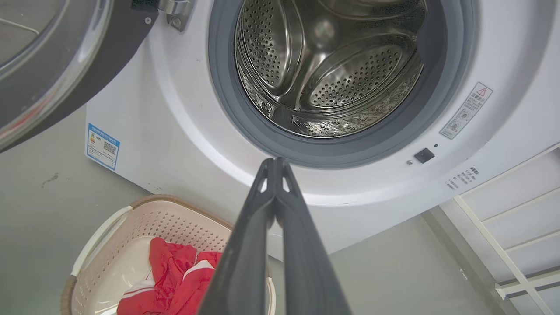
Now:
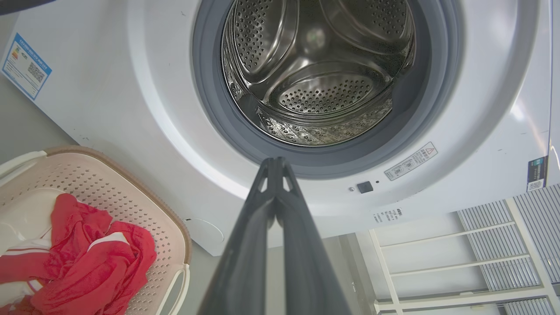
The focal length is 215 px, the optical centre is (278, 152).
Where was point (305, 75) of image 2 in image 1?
[327, 68]
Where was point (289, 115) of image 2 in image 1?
[325, 112]
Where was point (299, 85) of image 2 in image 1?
[325, 80]
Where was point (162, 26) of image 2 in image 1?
[186, 76]
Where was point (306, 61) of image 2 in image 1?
[323, 55]
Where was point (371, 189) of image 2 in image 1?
[432, 155]
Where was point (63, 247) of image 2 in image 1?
[164, 283]
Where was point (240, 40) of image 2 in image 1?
[257, 62]
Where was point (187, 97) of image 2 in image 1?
[223, 127]
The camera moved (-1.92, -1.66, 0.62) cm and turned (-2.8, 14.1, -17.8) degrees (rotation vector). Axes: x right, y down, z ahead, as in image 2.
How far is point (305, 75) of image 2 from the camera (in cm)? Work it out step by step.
Match in image 1: (327, 68)
Lens distortion: small
Corrected for the turn = (327, 68) rotated by (2.8, -14.1, 17.8) degrees = (299, 70)
Parallax in x = 299 - 305 = -6 px, too small to triangulate
Estimated depth ≈ 67.2 cm
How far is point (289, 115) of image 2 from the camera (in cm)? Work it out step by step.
Match in image 1: (325, 112)
Lens distortion: small
Corrected for the turn = (325, 112) rotated by (2.8, -14.1, 17.8) degrees = (284, 110)
Parallax in x = 284 - 289 = -5 px, too small to triangulate
Estimated depth ≈ 74.6 cm
